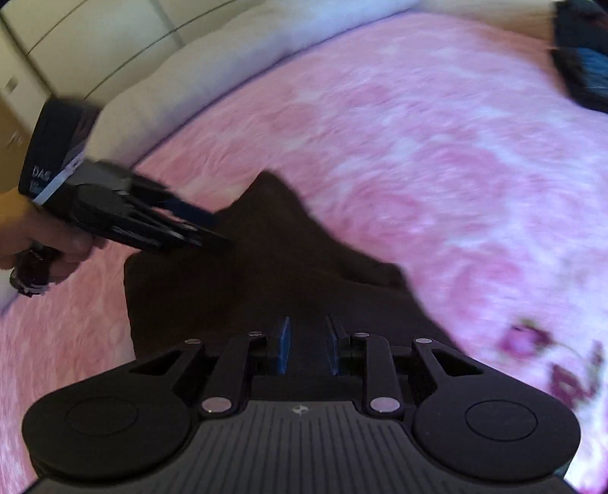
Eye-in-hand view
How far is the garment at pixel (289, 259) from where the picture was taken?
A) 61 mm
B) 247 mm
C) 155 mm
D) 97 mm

B

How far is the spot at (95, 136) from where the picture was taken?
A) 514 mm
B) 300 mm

A

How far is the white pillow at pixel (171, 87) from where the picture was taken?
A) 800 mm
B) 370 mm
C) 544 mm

C

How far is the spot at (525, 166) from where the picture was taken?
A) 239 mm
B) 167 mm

A

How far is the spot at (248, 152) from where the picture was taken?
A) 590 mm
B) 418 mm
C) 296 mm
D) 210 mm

B

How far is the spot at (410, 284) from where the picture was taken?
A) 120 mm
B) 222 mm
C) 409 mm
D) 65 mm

B

